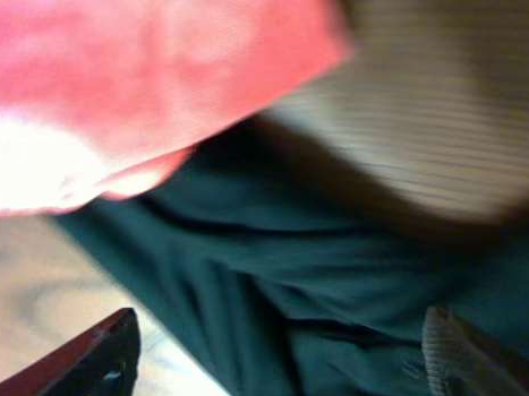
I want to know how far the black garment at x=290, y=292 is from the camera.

Approximately 200 mm

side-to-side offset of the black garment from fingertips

6 mm right

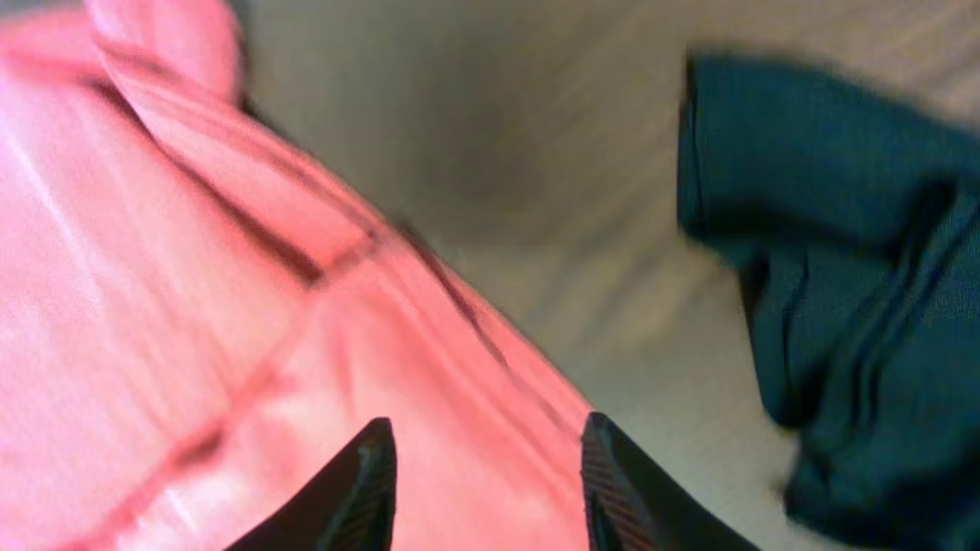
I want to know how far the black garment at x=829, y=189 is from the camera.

Approximately 189 mm

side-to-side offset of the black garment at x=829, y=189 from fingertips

131 mm right

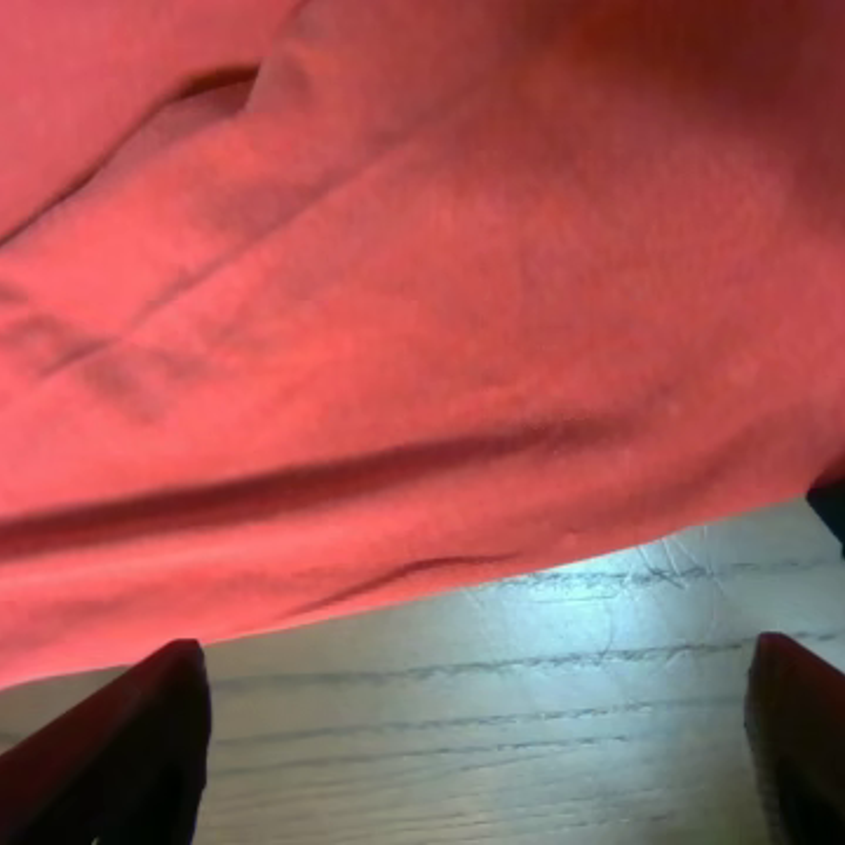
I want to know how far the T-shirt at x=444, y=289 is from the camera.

Approximately 180 mm

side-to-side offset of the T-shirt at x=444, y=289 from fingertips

7 mm left

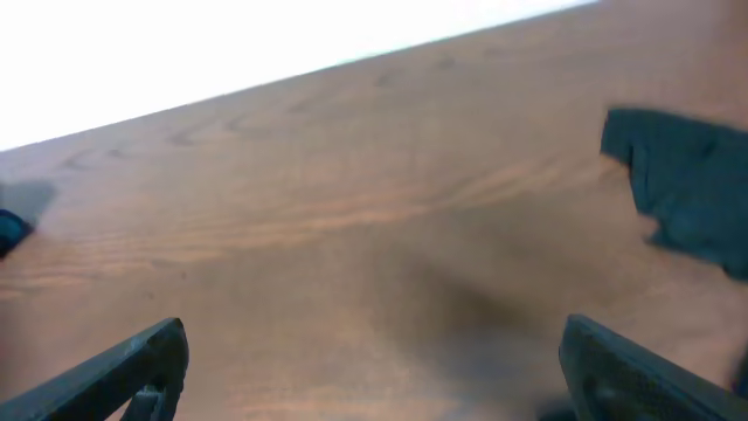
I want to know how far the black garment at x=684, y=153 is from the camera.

Approximately 346 mm

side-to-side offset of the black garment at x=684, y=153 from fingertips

287 mm right

